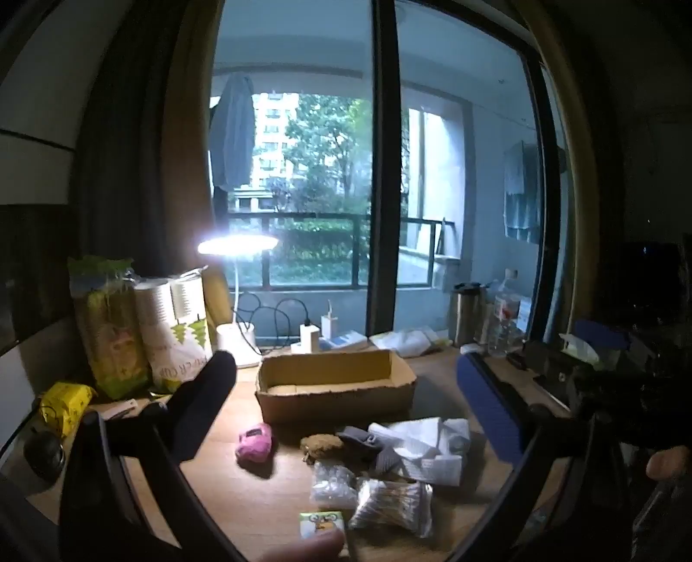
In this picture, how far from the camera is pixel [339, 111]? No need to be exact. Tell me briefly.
Estimated at 0.72 m.
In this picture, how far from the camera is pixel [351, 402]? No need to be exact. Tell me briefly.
Estimated at 0.38 m.
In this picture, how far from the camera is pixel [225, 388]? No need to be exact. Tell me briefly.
Estimated at 0.09 m.
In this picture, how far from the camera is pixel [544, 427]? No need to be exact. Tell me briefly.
Estimated at 0.05 m.
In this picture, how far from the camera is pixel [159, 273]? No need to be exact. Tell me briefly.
Estimated at 0.49 m.
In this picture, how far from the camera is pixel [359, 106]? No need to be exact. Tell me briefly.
Estimated at 0.72 m.
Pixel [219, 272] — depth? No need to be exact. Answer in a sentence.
The depth is 0.57 m.
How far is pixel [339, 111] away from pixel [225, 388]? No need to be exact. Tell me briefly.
Around 0.85 m.
